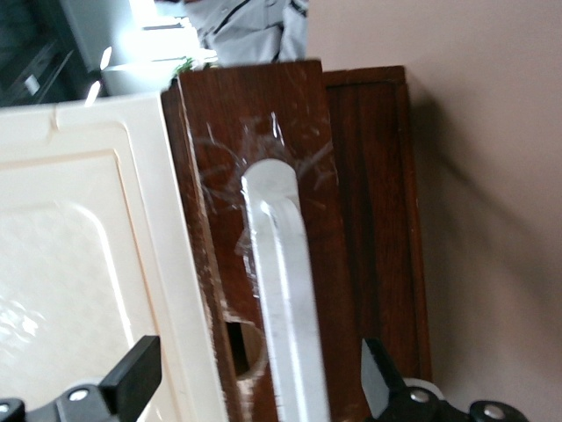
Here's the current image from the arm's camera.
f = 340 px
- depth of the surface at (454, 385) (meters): 0.322
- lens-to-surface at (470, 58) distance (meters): 0.234
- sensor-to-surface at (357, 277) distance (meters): 0.318
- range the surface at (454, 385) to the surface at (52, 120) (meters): 0.406
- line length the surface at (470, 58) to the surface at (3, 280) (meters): 0.375
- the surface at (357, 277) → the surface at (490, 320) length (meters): 0.109
